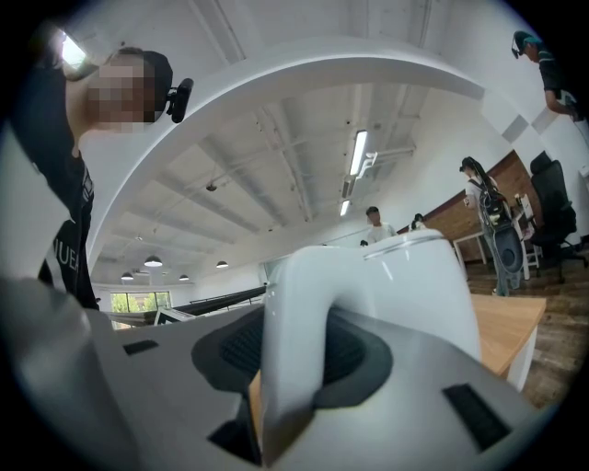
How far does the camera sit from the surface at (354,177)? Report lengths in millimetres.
3264 mm or so.
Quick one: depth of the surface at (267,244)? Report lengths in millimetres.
Around 7106 mm.
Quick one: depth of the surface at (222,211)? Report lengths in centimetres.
474.3 cm from the camera.
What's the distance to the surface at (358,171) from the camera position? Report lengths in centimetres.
Estimated at 310.6 cm.
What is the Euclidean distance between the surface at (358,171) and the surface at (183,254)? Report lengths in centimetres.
My estimate is 866.1 cm.
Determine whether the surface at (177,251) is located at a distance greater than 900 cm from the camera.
No
